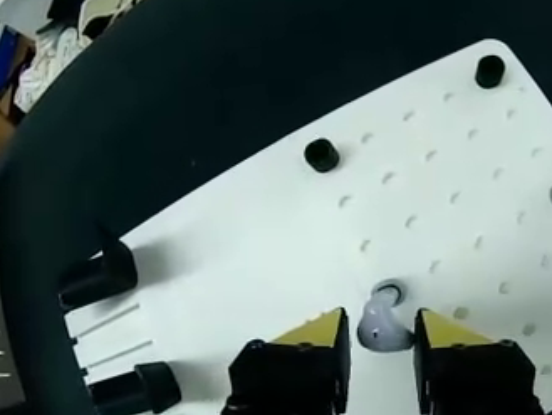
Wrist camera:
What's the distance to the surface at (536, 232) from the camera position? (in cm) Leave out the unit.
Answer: 11
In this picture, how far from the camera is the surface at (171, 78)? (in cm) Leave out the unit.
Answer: 21
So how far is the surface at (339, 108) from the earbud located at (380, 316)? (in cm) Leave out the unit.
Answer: 9
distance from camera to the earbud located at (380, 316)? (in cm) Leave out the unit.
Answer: 9
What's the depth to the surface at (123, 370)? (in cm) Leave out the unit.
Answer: 18
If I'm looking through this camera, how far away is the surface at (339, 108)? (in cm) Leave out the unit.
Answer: 15
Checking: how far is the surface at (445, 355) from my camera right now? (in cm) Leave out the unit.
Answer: 8
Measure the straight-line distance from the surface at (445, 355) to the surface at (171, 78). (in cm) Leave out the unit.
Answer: 21
